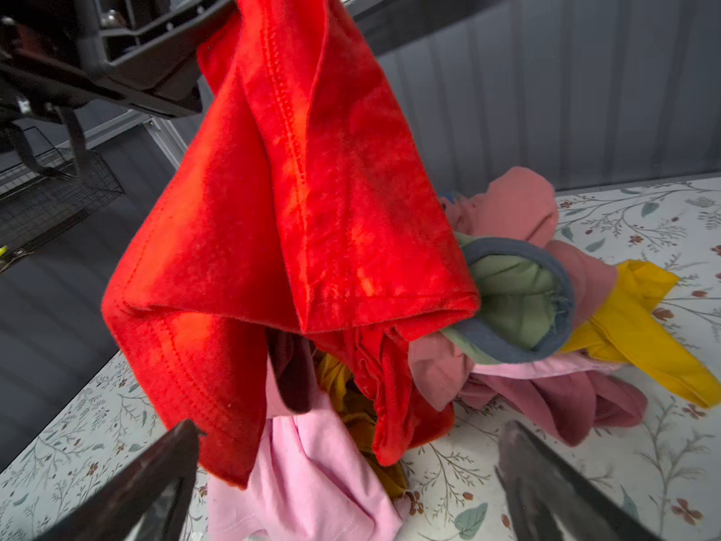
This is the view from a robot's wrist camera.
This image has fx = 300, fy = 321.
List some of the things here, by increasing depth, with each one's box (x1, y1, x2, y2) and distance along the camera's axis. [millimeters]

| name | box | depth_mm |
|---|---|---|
| pink cloth | [460, 371, 648, 446] | 214 |
| pink cloth | [408, 167, 620, 411] | 232 |
| mauve cloth | [441, 167, 559, 248] | 233 |
| pink cloth | [207, 336, 403, 541] | 239 |
| yellow cloth | [316, 354, 408, 500] | 272 |

